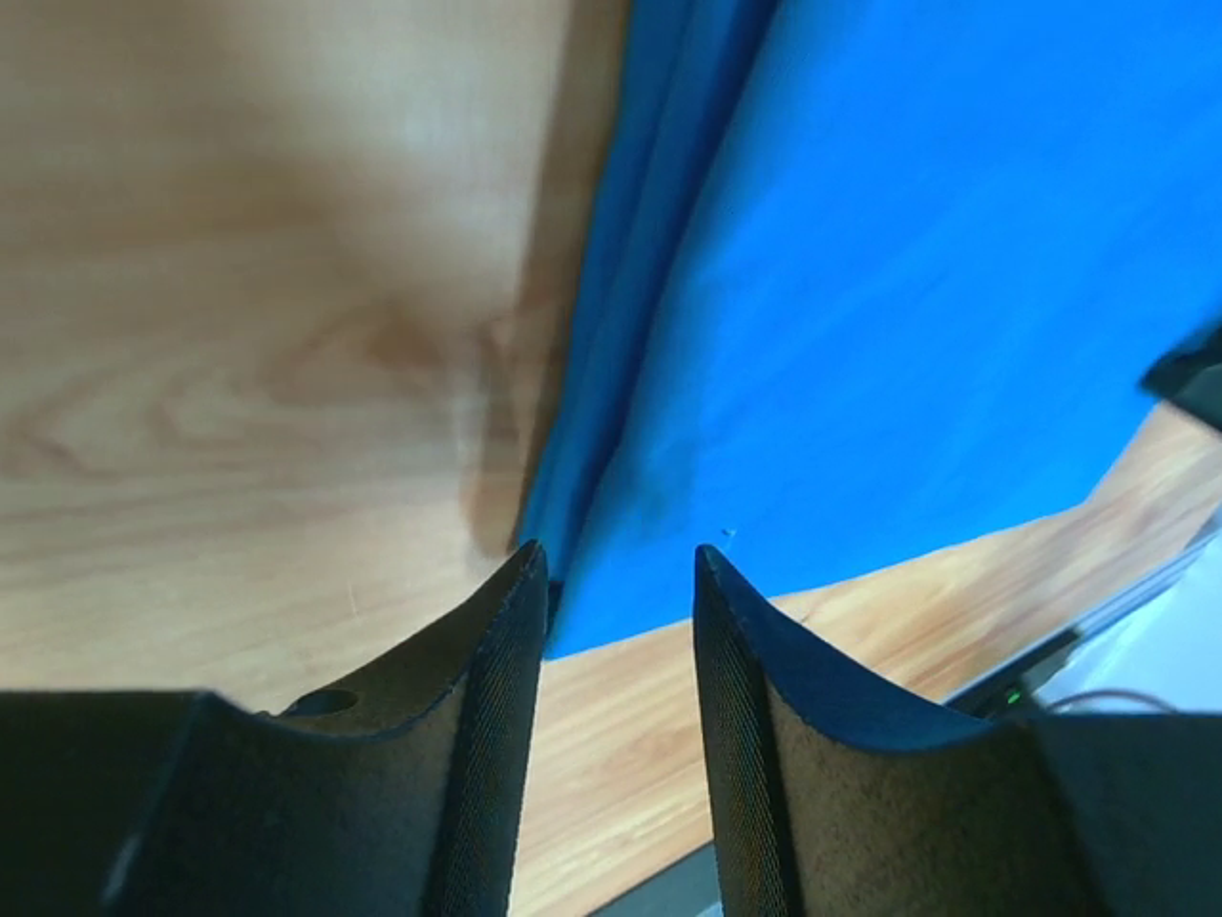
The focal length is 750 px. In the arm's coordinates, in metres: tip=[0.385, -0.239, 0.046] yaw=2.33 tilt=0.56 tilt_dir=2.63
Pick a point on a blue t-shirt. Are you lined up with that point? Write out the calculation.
Blue t-shirt: at (860, 287)
Where the gripper would land: (576, 512)
Error right in the image ≈ 0.065 m
Error up in the image ≈ 0.039 m
Image right, in the arm's axes = (cos(yaw), sin(yaw)) = (cos(2.33), sin(2.33)) = (-0.688, 0.725)
Image up, in the arm's axes = (-sin(yaw), cos(yaw)) = (-0.725, -0.688)
Move = error right × image right + error up × image up = 0.065 × (-0.688, 0.725) + 0.039 × (-0.725, -0.688) = (-0.073, 0.020) m
New position = tip + move = (0.385, -0.239) + (-0.073, 0.020) = (0.312, -0.219) m
Distance to move = √((-0.073)² + 0.020²) = 0.076 m
Lined up (within 0.02 m)? 0.076 ≥ 0.02, so no
